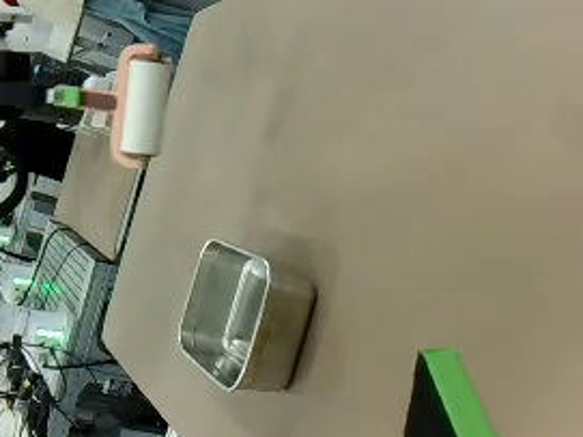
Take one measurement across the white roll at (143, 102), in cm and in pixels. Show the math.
Real size ≈ 9.9 cm
Opposite edges: (136, 153), (150, 61)
Size in the image = √((150 - 136)² + (153 - 61)²) = 93 px
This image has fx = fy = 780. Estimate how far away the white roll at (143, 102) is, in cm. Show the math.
Depth = focal length × real size / size in the image = 780 × 9.9 / 93 = 83.0 cm
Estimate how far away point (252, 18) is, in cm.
107.2
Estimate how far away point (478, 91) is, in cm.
57.0
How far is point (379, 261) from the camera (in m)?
0.628
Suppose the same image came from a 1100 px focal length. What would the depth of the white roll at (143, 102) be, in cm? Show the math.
Depth = focal length × real size / size in the image = 1100 × 9.9 / 93 = 117.1 cm
